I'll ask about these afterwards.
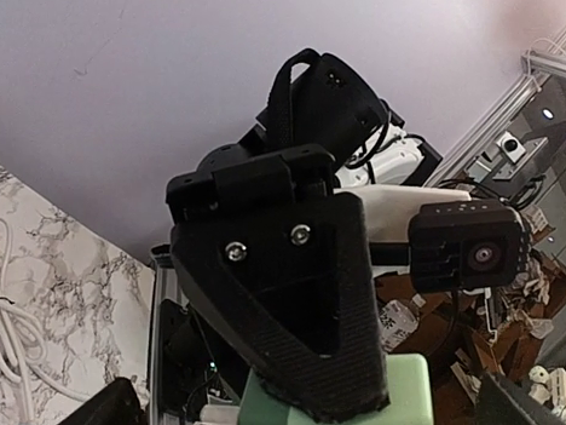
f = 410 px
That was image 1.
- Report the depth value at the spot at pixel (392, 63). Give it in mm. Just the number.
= 609
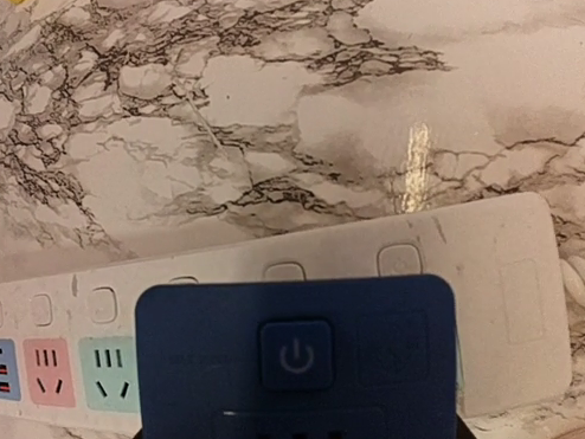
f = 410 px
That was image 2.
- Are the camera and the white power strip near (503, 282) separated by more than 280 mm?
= No.
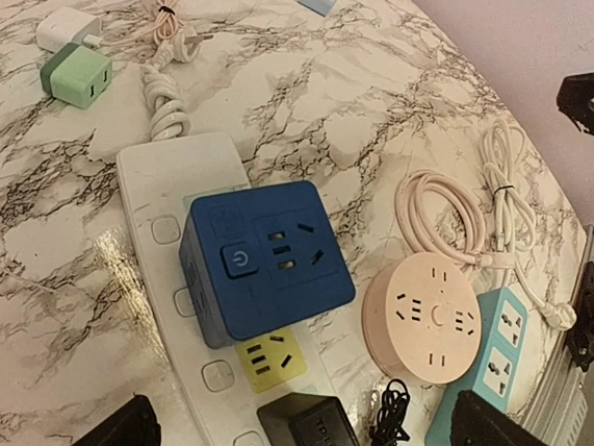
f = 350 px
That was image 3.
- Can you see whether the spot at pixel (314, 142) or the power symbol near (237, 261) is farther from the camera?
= spot at pixel (314, 142)
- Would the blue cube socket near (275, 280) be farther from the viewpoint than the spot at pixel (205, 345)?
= No.
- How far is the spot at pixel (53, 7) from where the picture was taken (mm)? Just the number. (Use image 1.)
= 469
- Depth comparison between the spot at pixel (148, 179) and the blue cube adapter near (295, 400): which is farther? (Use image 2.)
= spot at pixel (148, 179)
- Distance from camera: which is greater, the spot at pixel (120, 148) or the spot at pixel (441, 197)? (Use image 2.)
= spot at pixel (120, 148)
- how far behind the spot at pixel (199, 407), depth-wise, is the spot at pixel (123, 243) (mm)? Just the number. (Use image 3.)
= 47
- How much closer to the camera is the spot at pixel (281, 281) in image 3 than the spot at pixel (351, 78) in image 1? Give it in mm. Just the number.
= 82
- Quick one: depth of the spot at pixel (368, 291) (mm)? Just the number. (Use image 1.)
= 104
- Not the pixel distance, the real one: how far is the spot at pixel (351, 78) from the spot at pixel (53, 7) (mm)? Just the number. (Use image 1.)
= 491
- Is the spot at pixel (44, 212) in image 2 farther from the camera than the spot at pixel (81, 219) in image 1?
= No.
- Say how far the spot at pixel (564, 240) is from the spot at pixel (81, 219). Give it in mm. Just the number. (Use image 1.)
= 3659
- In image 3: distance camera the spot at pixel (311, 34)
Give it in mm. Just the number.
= 365
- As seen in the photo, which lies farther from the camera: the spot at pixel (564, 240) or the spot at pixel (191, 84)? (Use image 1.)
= spot at pixel (564, 240)
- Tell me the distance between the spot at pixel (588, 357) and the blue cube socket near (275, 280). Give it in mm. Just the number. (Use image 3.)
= 466
